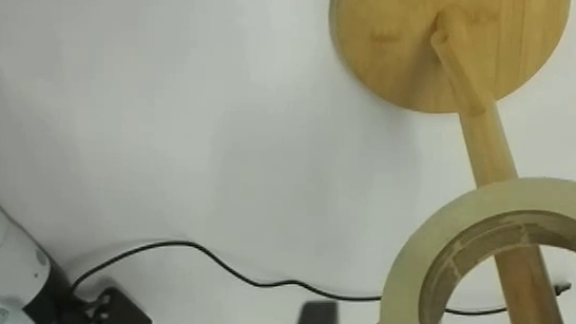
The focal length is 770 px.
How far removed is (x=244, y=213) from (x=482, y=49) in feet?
0.822

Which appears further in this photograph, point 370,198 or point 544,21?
point 370,198

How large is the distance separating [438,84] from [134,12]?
213 millimetres

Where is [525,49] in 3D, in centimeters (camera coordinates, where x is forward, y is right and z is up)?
(53.5, 16.7, 8.0)

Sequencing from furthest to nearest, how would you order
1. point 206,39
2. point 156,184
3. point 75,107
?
point 156,184, point 75,107, point 206,39

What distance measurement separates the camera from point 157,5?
0.542 m

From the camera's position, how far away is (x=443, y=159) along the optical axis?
624 millimetres

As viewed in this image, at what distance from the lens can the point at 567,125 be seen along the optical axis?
598 mm

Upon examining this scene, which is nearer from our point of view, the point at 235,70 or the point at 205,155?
the point at 235,70

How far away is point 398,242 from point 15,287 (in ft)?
1.050

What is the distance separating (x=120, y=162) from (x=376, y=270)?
0.248 metres

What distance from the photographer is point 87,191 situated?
0.655 metres

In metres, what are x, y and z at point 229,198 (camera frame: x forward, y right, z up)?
(0.657, -0.047, -0.031)

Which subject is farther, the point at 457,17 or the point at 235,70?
the point at 235,70

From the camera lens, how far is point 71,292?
27.59 inches

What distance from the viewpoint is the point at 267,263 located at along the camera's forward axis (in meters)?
0.710

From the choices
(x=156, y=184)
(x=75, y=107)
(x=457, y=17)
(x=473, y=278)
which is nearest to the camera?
(x=457, y=17)

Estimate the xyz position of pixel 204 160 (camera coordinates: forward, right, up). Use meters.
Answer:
(0.632, -0.065, 0.000)

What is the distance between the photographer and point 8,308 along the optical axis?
628 millimetres

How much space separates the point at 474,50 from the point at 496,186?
232mm

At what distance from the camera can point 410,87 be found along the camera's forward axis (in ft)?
1.833

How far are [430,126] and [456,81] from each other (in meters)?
0.147

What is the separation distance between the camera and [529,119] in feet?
1.954
